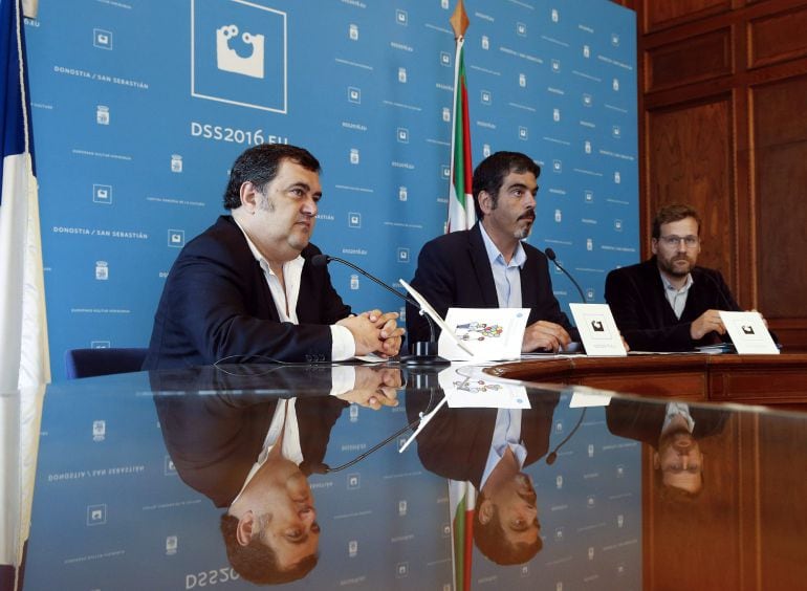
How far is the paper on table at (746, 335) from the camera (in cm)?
318.0
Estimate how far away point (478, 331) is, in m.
2.211
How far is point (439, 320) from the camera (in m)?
2.129
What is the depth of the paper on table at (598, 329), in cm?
279.3
